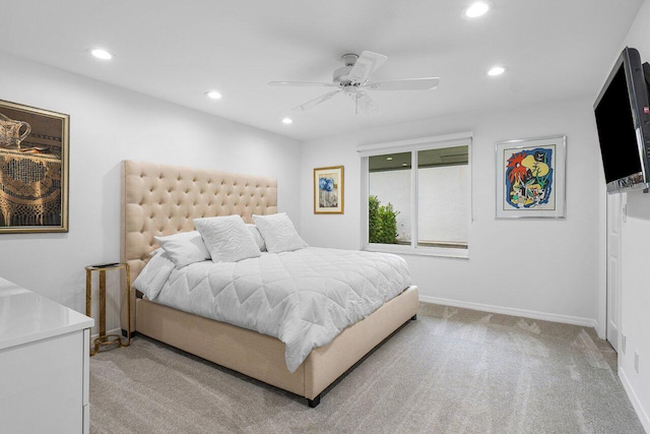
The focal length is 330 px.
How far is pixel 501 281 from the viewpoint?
12.8 feet

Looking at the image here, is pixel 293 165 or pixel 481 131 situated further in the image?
pixel 293 165

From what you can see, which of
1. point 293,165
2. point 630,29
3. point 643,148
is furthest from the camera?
point 293,165

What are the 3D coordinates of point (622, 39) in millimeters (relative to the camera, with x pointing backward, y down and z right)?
(-2264, -1218, 2035)

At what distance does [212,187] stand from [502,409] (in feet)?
11.4

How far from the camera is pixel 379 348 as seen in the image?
115 inches

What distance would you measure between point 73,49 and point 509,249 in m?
4.54

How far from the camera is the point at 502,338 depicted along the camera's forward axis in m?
3.12

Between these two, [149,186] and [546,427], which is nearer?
[546,427]

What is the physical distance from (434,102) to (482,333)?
248 centimetres

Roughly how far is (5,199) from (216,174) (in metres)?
1.91

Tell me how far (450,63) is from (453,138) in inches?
60.8

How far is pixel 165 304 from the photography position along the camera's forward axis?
2889 mm

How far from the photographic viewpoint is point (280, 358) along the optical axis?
2.15m

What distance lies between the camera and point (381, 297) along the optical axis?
9.49ft

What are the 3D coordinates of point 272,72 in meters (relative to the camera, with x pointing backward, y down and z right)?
(-2.87, -1.25, -0.45)

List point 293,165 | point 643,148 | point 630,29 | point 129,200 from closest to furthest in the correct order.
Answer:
point 643,148
point 630,29
point 129,200
point 293,165

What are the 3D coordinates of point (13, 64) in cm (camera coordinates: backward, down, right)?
(-254, -117, -239)

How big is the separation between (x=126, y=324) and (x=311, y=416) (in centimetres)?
219

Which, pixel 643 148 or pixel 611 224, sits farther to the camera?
pixel 611 224

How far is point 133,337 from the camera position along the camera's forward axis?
3.16m

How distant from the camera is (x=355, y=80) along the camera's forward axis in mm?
2500

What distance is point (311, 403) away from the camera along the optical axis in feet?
6.70
